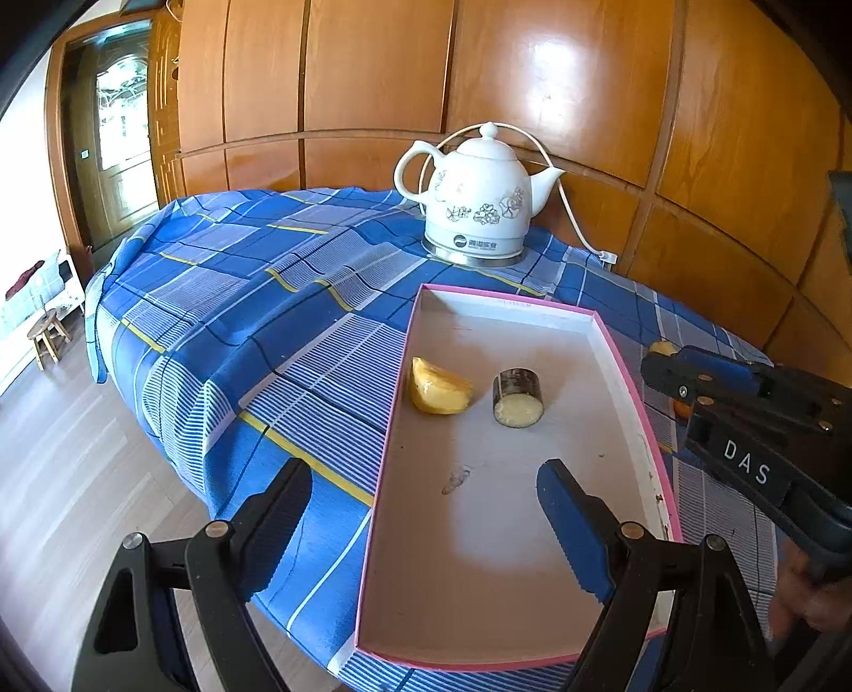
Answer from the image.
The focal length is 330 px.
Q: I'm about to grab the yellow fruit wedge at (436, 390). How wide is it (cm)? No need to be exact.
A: Just about 4 cm.
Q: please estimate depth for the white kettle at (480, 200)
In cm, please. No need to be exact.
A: The camera is 36 cm from the white kettle at (480, 200).
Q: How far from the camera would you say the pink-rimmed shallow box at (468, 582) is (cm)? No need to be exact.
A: That's 15 cm.
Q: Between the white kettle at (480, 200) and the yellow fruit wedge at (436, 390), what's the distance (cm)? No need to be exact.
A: Somewhere around 27 cm.
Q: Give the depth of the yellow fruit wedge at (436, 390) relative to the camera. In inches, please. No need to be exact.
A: 9 in.
